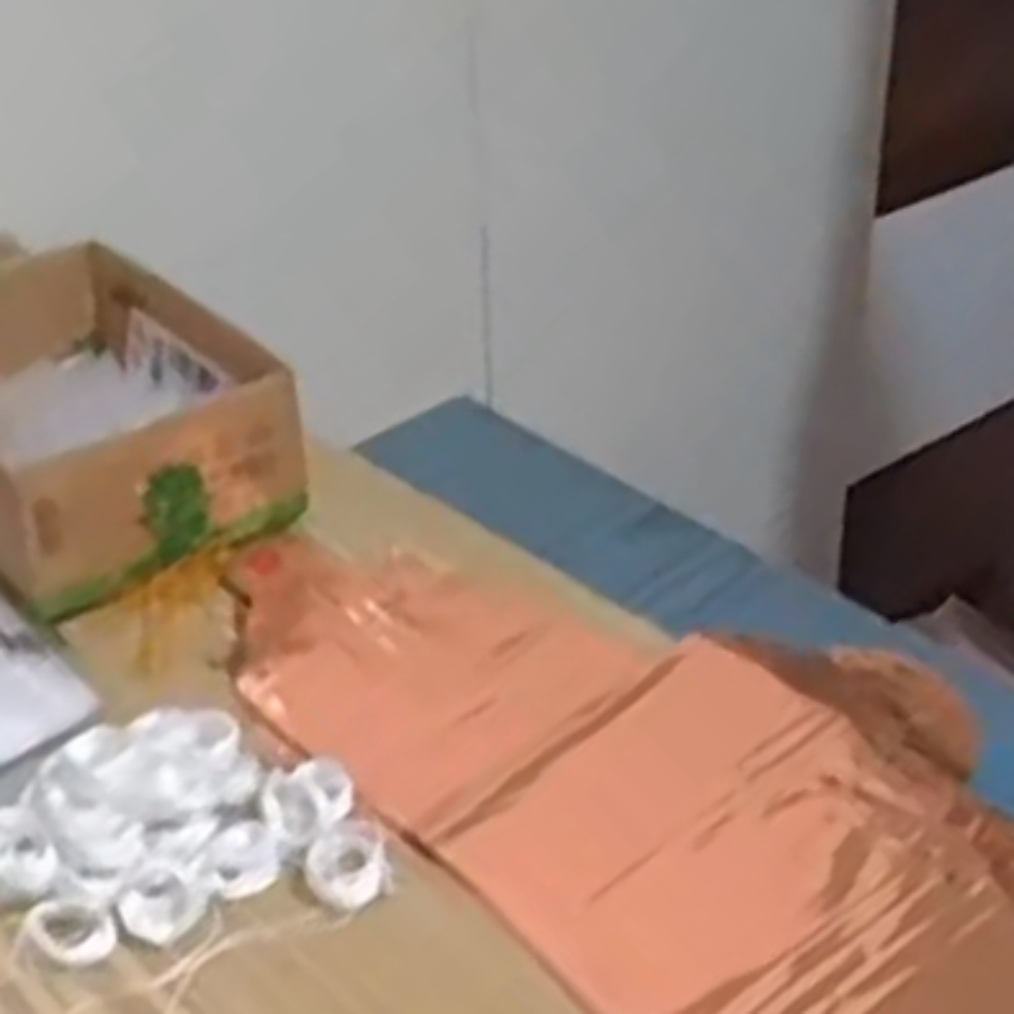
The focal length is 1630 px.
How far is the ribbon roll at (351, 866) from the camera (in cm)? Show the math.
Endpoints: (346, 819), (345, 913)
True size ≈ 3.1 cm
Apparent size = √((346 - 345)² + (913 - 819)²) = 94 px
Depth = focal length · true size / apparent size = 1630 · 3.1 / 94 = 53.8 cm
